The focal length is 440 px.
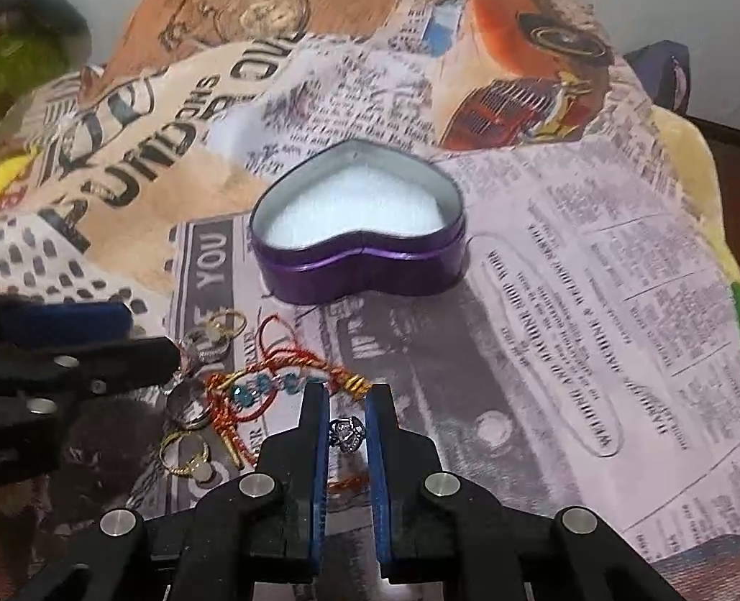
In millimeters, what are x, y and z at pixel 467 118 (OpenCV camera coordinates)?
(73, -132, 301)

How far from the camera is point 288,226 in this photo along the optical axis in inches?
8.21

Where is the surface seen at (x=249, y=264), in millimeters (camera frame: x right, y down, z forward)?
(-63, -19, 226)

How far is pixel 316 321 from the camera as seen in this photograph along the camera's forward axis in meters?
0.195

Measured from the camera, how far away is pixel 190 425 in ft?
0.519

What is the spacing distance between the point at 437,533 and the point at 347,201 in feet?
0.591

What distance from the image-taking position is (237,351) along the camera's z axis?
0.611 ft

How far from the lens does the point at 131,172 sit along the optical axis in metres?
0.237

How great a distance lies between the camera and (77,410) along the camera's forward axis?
104 mm

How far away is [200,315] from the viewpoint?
200mm

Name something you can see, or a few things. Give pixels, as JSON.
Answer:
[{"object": "small silver ring", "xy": [346, 433]}]

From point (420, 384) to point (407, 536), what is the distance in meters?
0.097

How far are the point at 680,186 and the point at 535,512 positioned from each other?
0.288 m

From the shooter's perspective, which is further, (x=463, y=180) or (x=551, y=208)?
(x=463, y=180)

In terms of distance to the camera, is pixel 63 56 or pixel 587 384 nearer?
pixel 587 384

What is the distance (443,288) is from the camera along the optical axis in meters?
0.203

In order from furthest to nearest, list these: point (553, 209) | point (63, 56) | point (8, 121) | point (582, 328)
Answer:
point (63, 56)
point (8, 121)
point (553, 209)
point (582, 328)

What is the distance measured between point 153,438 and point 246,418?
1.56 inches
